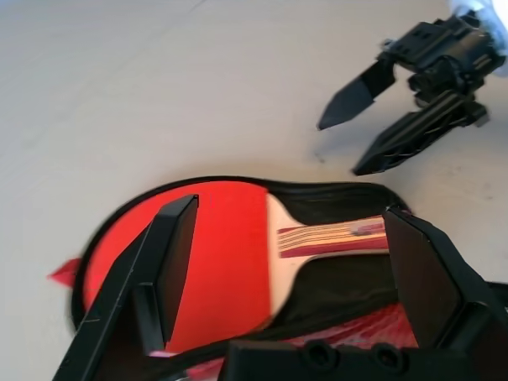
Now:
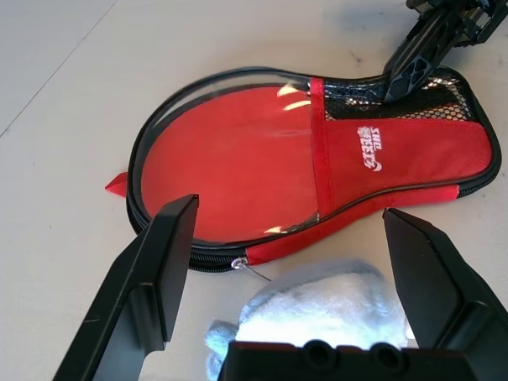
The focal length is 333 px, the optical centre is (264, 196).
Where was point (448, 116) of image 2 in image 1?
hidden
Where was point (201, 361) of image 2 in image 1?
out of view
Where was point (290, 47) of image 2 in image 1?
[257, 144]
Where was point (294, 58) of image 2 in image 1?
[260, 155]
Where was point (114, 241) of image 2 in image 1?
[45, 339]
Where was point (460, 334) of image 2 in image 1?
on the gripper
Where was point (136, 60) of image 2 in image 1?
[109, 143]
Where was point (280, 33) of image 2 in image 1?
[250, 131]
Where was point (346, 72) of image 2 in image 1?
[307, 174]
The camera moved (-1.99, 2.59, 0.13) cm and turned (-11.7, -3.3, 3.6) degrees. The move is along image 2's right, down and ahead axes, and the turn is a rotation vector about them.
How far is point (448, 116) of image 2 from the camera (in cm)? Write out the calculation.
In image 1: hidden, so can't triangulate
Depth by eye ≈ 25.5 cm
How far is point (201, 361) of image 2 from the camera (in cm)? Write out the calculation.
In image 1: out of view, so can't triangulate
Depth by eye ≈ 21.1 cm
